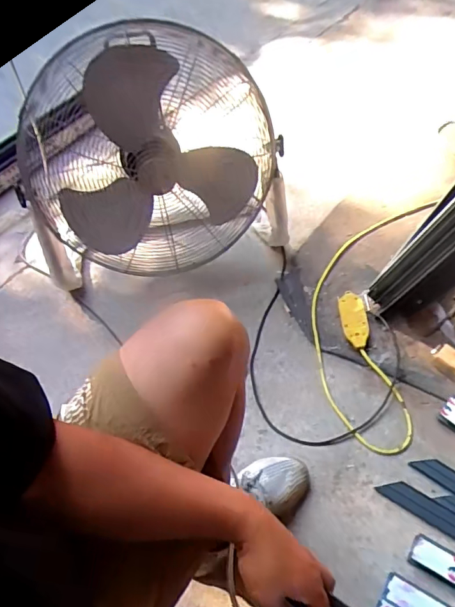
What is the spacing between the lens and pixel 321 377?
1076 mm

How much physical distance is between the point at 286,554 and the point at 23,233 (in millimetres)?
1369

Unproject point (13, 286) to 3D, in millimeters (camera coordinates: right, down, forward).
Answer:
(-597, -48, 1312)

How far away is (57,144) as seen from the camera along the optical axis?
5.171ft

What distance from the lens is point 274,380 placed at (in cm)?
108.2

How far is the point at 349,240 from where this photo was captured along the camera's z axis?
128.7 cm

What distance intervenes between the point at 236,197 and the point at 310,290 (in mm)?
307

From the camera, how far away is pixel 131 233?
1110 millimetres

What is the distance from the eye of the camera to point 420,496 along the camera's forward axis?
90.5cm

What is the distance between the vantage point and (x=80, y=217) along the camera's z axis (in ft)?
3.69

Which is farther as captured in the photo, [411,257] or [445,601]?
[411,257]

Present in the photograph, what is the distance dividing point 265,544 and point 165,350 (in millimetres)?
237

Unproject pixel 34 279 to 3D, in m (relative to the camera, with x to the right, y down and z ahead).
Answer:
(-0.542, -0.068, 1.325)

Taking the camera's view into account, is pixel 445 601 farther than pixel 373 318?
No

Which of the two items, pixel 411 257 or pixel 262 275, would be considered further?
pixel 262 275

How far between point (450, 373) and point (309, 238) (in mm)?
510

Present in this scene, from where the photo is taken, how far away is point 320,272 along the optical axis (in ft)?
4.05

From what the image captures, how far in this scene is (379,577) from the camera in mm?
827

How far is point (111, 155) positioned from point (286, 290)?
571mm

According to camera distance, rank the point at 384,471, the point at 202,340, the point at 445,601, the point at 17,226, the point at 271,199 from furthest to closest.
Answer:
1. the point at 17,226
2. the point at 271,199
3. the point at 384,471
4. the point at 445,601
5. the point at 202,340

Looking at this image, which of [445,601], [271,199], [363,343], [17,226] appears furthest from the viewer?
[17,226]

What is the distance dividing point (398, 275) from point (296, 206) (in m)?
0.48

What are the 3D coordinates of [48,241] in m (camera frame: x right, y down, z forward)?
(-0.437, -0.152, 1.154)
